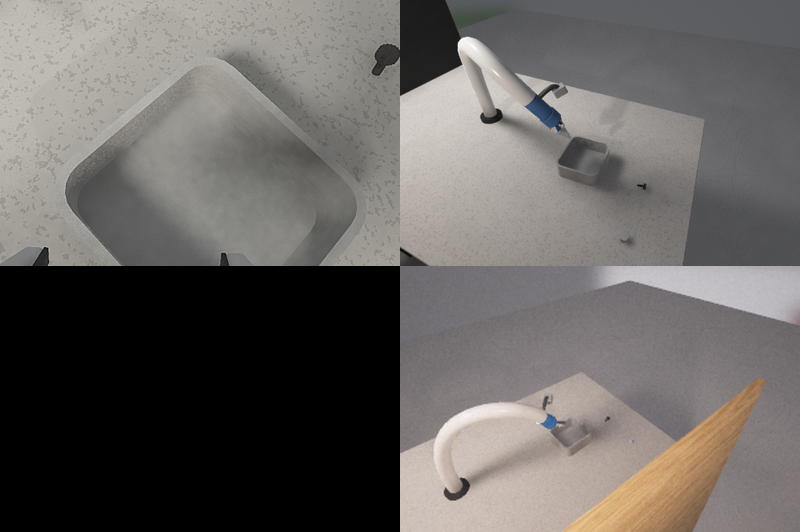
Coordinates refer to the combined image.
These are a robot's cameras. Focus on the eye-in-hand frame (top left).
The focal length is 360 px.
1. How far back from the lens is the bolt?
319 mm
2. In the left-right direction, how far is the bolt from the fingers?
Right by 204 mm
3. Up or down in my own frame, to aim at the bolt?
Up
